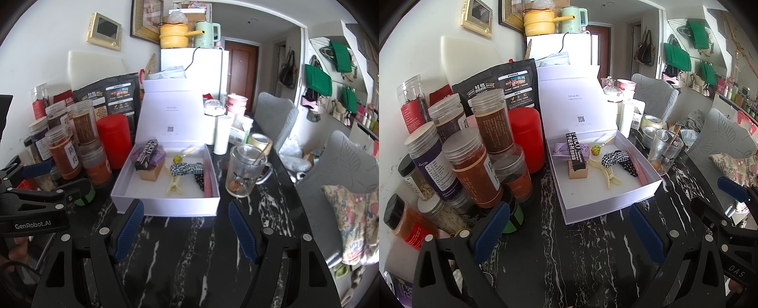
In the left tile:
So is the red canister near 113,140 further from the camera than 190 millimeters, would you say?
Yes
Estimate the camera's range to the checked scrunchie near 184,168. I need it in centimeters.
Roughly 36.8 centimeters
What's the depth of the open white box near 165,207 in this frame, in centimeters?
Roughly 28.1 centimeters
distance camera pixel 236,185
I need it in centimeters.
Roughly 32.0 centimeters
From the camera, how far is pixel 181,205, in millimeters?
Roughly 278 millimeters
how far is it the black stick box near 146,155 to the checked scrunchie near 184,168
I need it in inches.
Roughly 4.0 inches
